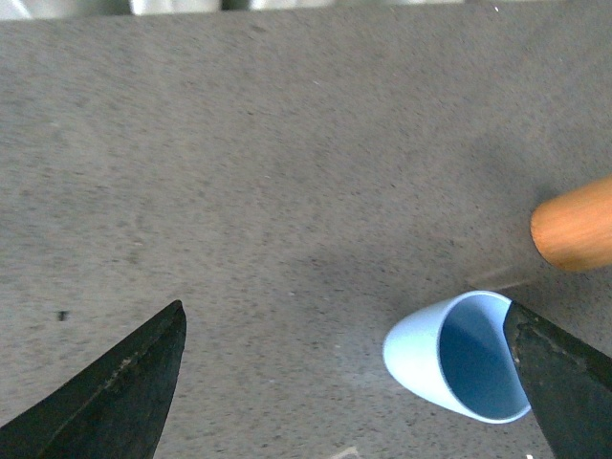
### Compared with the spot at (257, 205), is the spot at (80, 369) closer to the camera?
Yep

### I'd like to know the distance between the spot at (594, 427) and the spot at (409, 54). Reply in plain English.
Taking depth into account, the spot at (594, 427) and the spot at (409, 54) are 45.1 centimetres apart.

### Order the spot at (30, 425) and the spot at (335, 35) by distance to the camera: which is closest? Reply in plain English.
Looking at the spot at (30, 425) and the spot at (335, 35), the camera sits closer to the spot at (30, 425).

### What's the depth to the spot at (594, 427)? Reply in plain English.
The camera's distance to the spot at (594, 427) comes out to 7.3 centimetres.

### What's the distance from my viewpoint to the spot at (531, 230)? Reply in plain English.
The depth of the spot at (531, 230) is 39.9 centimetres.

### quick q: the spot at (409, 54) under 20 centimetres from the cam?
Nope

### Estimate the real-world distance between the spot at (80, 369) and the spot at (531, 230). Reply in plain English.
The straight-line distance between the spot at (80, 369) and the spot at (531, 230) is 43.1 centimetres.

